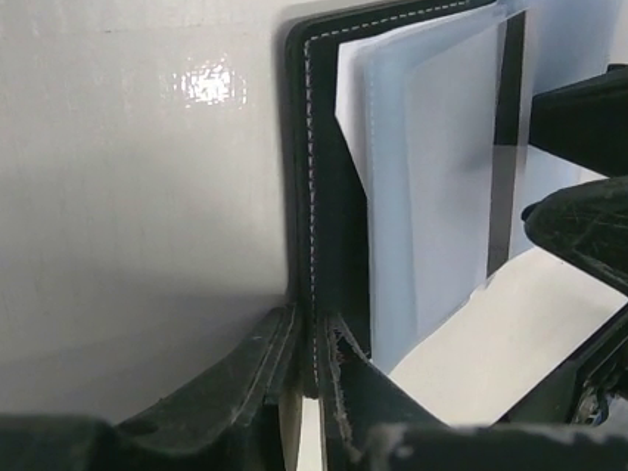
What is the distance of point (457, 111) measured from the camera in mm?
159

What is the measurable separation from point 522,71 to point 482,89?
0.070 feet

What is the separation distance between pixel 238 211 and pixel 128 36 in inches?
1.69

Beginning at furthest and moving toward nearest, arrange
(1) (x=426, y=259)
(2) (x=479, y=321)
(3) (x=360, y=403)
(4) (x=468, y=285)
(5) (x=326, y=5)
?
(2) (x=479, y=321)
(4) (x=468, y=285)
(1) (x=426, y=259)
(5) (x=326, y=5)
(3) (x=360, y=403)

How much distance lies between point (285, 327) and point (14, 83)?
0.224ft

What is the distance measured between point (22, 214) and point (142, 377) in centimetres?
4.7

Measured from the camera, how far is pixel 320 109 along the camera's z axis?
12.3 cm

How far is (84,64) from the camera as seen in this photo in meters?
0.091

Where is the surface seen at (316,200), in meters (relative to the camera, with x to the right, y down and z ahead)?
(0.001, -0.008, 0.132)

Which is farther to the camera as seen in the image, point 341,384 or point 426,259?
point 426,259

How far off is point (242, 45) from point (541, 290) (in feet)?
0.727

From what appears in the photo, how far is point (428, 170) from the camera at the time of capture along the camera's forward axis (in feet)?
0.516

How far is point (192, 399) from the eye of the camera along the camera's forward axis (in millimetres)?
85

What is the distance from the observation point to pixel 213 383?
0.092 m

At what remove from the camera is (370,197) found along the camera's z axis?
14.4 centimetres

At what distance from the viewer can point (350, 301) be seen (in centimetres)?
15.3

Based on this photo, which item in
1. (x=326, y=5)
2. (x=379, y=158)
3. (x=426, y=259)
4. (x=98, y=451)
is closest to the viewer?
(x=98, y=451)

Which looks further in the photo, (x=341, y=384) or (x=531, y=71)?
(x=531, y=71)

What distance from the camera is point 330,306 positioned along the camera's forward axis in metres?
0.148

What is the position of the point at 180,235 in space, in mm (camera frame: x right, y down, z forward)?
(-27, 0, 117)

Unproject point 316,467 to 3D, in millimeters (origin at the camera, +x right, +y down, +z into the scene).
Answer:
(1, 77, 191)

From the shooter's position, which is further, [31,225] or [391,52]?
[391,52]
